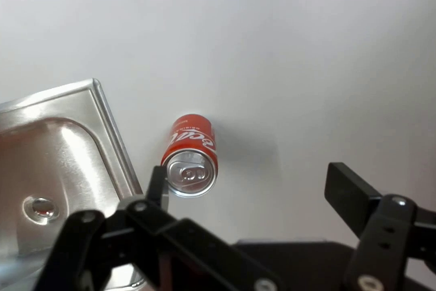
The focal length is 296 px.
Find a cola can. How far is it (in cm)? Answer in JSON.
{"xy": [191, 137], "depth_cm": 28.8}
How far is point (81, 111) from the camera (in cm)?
36.4
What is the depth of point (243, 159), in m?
0.392
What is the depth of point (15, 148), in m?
0.505
